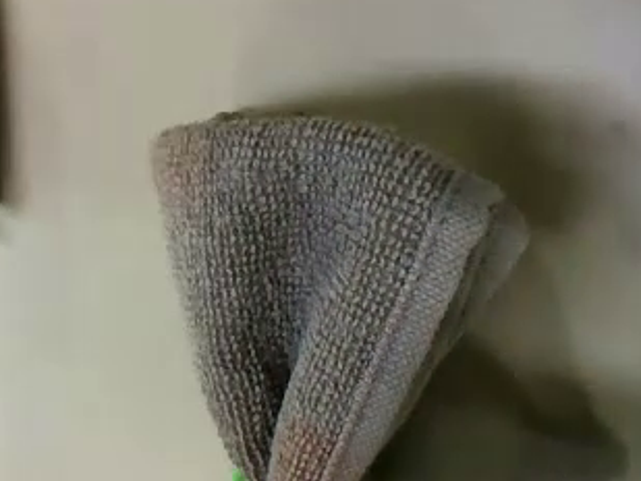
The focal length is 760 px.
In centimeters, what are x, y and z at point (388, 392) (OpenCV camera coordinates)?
(1.2, 2.5, 12.4)

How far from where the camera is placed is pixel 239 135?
0.140 metres

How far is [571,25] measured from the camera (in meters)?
0.143

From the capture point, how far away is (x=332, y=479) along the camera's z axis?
0.120m

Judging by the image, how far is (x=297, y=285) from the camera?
0.434ft

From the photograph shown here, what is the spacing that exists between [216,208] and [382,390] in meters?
0.045

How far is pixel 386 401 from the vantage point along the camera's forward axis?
0.408 ft

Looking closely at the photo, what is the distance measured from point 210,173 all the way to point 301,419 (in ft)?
0.161

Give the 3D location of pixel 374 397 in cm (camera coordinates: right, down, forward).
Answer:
(0.9, 2.5, 12.2)

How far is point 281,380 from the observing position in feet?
0.435

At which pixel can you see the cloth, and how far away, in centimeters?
(320,270), 12.9 centimeters

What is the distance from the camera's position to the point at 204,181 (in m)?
0.140

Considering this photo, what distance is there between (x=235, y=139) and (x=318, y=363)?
45 mm

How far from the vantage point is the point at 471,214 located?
0.410 feet
